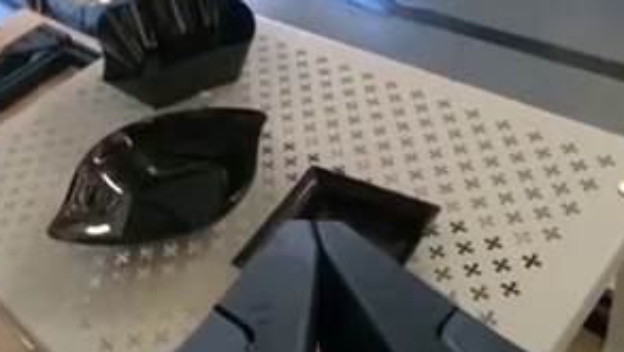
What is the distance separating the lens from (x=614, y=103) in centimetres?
179.9

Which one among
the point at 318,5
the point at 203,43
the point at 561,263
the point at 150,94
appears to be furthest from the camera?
the point at 318,5

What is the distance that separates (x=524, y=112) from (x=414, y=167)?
6.3 cm

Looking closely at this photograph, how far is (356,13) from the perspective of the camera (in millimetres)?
2317

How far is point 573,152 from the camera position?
1.022 feet

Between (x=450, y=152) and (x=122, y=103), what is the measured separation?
193 mm

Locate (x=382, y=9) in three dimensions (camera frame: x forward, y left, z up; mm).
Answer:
(2301, -231, 558)

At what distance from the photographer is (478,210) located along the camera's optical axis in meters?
0.30

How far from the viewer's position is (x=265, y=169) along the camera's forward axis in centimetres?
33.7

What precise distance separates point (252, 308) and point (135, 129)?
0.28m

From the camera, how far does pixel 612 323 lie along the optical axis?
1.264 ft

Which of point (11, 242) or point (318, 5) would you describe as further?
point (318, 5)

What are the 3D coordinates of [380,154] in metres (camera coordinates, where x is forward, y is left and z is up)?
(0.331, -0.031, 0.011)

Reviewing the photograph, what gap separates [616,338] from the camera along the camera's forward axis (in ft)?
1.28

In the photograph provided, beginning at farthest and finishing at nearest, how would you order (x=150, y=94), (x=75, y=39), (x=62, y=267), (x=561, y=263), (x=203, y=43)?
(x=75, y=39), (x=203, y=43), (x=150, y=94), (x=62, y=267), (x=561, y=263)

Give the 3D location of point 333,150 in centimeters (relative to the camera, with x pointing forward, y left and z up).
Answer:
(33.8, -1.0, 1.3)

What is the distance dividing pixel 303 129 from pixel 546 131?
115mm

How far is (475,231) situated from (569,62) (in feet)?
5.92

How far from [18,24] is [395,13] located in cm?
164.6

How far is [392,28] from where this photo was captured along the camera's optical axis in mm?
2217

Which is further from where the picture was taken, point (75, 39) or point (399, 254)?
point (75, 39)

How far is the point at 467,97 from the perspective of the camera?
350mm

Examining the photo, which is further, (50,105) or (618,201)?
(50,105)
